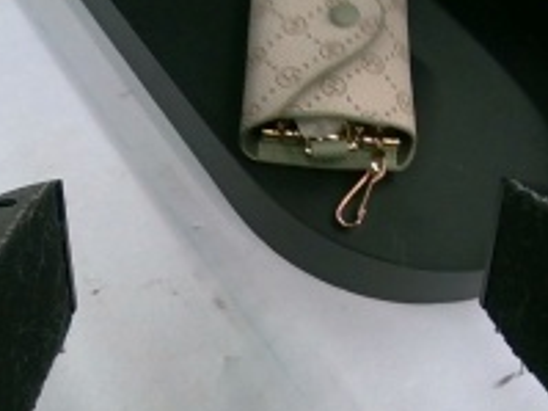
Operator: Let me know the depth of the spot at pixel column 26, row 197. Measure in inches.
Robot: 3.6 inches
Operator: How far from the spot at pixel column 499, row 111 is the spot at pixel column 147, row 114 (inches)?
Robot: 5.4 inches
Operator: Could you work out the distance between the spot at pixel column 508, row 147 and the spot at pixel column 15, row 310 (inches)?
Robot: 8.0 inches
Operator: depth of the spot at pixel column 508, row 147
Measure in inches.
Robot: 9.3 inches
Operator: Let me know the depth of the spot at pixel column 147, row 114. Measure in inches.
Robot: 9.0 inches
Operator: Can you tell if the spot at pixel column 15, row 310 is closer to the camera than the spot at pixel column 97, row 15? Yes or no?
Robot: yes
Operator: How much distance separates the camera from the spot at pixel column 499, row 111 (inches)?
Robot: 9.7 inches
Operator: Where along the depth axis is the spot at pixel column 150, row 111, counting from the camera (inches)?
Robot: 9.1 inches
